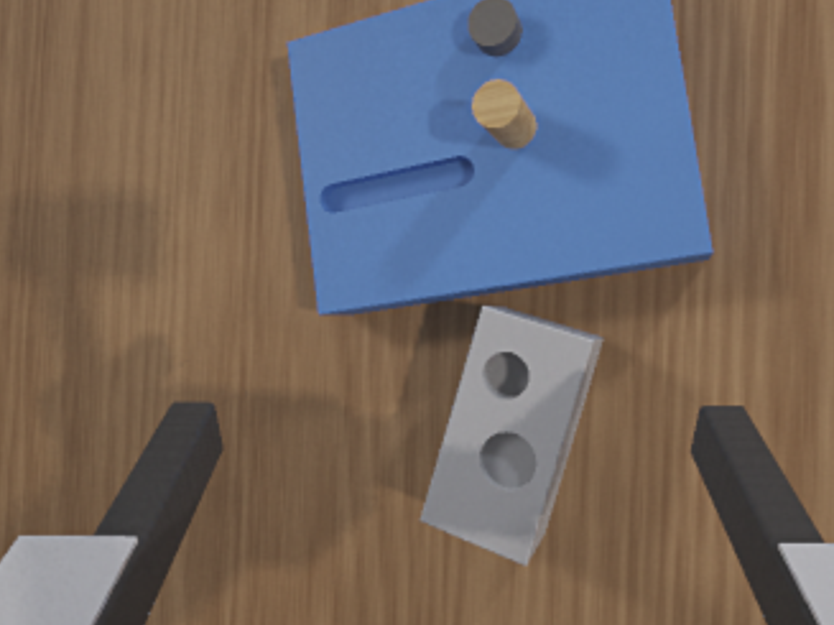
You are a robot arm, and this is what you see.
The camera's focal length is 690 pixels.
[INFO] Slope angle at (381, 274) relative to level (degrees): 0
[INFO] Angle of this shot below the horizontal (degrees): 70
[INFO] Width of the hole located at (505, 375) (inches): 0.5
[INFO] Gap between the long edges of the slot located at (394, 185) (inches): 0.4
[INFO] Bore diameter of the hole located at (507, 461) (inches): 0.7
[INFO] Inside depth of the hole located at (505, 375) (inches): 0.4
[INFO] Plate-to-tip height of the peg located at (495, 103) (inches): 1.0
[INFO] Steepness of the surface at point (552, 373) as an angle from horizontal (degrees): 0
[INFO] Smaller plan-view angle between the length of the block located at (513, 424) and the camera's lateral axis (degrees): 73
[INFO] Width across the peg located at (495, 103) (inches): 0.5
